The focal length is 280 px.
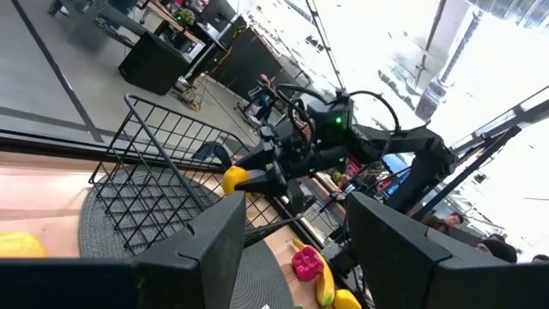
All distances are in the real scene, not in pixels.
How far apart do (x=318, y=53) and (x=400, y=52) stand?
1.31 metres

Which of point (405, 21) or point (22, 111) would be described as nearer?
point (22, 111)

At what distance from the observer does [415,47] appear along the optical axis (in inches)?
158.82

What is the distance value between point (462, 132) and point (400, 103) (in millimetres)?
1069

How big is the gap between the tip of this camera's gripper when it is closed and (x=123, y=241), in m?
0.30

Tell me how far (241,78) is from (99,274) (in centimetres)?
521.7

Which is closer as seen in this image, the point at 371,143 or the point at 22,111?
the point at 371,143

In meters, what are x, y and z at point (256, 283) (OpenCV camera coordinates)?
(-0.033, 0.208, 0.454)

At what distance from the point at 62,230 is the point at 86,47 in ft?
11.33

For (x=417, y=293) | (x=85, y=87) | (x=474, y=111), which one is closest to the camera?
(x=417, y=293)

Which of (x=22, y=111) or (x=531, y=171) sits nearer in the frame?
(x=22, y=111)

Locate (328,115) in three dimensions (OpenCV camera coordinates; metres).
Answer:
(0.083, -0.066, 0.440)

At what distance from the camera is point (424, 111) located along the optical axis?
177.86 inches

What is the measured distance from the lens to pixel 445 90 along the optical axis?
13.194 feet

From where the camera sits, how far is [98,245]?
11.71 inches

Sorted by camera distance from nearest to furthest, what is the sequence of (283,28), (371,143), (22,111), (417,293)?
(417,293), (371,143), (22,111), (283,28)

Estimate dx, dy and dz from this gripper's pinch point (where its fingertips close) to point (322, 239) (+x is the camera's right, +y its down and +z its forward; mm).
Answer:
(134, 234, 747)

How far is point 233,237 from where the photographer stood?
8.2 cm

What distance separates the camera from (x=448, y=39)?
346.8 cm

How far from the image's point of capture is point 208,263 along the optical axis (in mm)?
62

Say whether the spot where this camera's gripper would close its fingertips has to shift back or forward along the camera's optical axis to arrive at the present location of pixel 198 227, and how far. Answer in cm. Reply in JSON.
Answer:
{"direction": "back", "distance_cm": 3.6}

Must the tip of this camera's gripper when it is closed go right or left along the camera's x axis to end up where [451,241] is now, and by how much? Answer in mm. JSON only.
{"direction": "right", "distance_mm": 33}

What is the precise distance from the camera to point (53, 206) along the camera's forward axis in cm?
29.5

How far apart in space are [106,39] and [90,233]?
424.5cm

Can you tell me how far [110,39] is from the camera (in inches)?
147.00

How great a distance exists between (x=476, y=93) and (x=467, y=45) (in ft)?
2.19

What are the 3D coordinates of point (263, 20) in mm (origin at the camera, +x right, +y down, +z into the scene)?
(-216, -2383, 4820)
